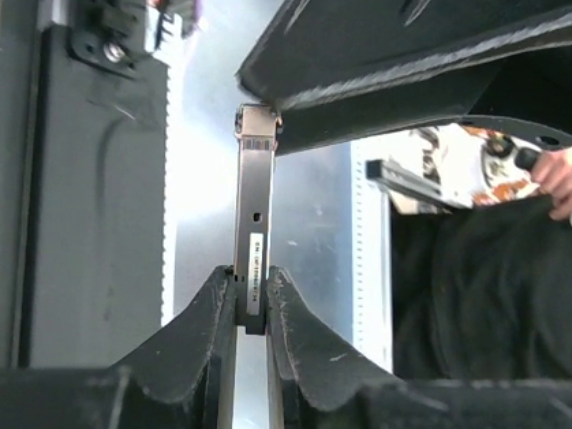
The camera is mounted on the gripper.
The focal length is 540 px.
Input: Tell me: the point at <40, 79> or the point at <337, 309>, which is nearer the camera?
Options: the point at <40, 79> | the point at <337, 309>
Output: the point at <40, 79>
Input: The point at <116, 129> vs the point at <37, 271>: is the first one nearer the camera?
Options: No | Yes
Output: No
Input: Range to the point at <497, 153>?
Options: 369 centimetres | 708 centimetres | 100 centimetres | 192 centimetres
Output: 100 centimetres
